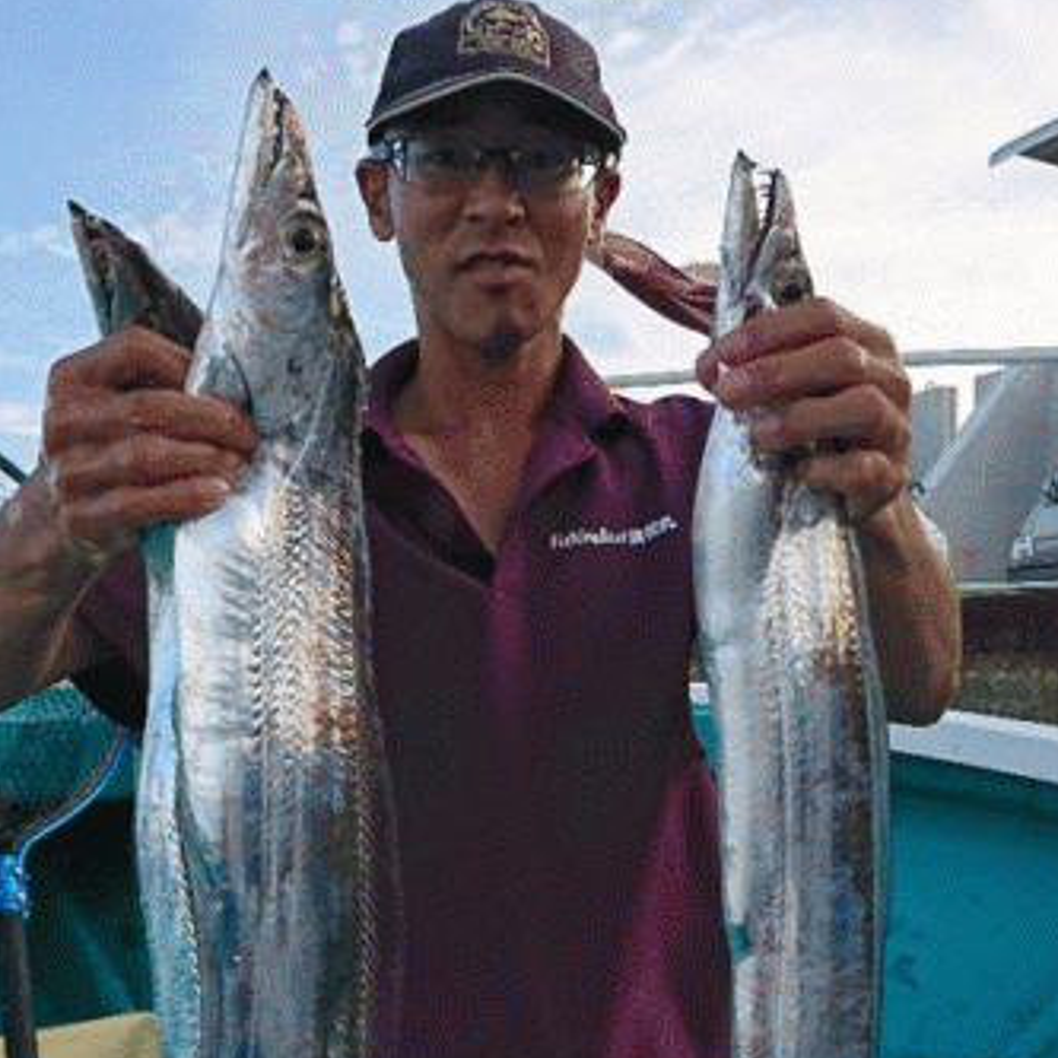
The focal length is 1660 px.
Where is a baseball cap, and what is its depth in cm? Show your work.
Position in the image: (494, 58)
Edge pixels: (389, 58), (598, 71)
Size in pixels = sqrt((598 - 389)^2 + (71 - 58)^2) = 209 px
Physical size: about 14.5 cm
Depth = focal length * physical size / size in pixels = 1660 * 14.5 / 209 = 115.2 cm
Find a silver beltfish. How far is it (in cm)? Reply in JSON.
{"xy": [265, 929], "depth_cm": 79.7}
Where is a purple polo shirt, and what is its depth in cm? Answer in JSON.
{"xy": [538, 814], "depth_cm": 113.0}
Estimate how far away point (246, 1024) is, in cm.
79.4
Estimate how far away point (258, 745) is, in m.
0.800
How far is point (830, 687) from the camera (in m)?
0.857
